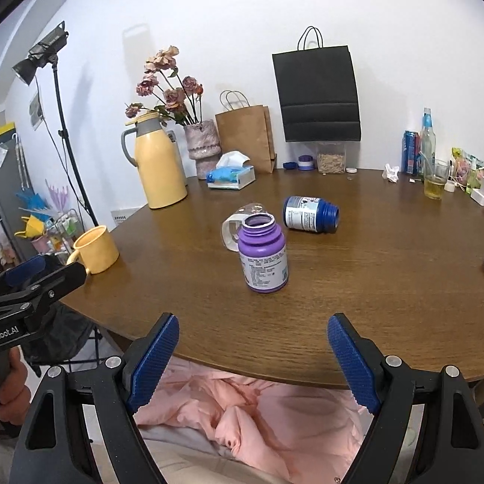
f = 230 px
When rendering a z-buffer whose values increase with distance from the camera, which has the smaller value, the yellow mug or the purple bottle seen at (261, 241)?
a) the purple bottle
b) the yellow mug
-> a) the purple bottle
Would a stick that only spans the distance from the camera to the yellow mug be long enough to touch the purple bottle seen at (261, 241) from the camera?
a) no
b) yes
-> b) yes
In the camera image, which way does the gripper travel when it goes straight from the purple bottle seen at (261, 241) over to the yellow mug: left or right?
a) left
b) right
-> a) left
In standard image pixel coordinates, would the check x(the yellow mug) > x(the purple bottle seen at (261, 241)) pass?
a) no
b) yes
-> a) no
Would the black bag seen at (315, 81) have to move leftward in the picture to reach its centre?
a) no
b) yes
-> b) yes
